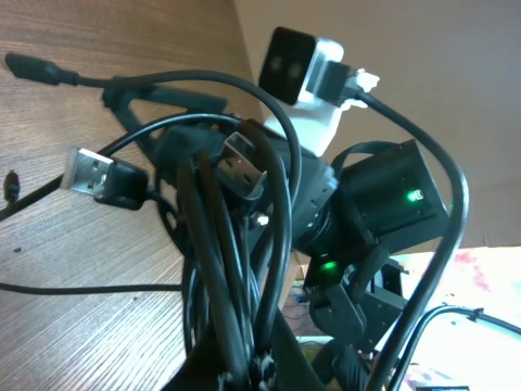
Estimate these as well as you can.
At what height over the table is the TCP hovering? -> Approximately 24.0 cm
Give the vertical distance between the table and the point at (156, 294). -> Approximately 0.0 cm
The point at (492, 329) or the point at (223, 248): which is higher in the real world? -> The point at (492, 329)
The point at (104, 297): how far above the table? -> Approximately 0.0 cm
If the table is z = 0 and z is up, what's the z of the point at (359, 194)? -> Approximately 25.5 cm
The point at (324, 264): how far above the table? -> Approximately 21.8 cm
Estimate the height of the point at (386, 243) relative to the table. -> Approximately 26.7 cm
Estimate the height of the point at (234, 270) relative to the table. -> Approximately 24.6 cm
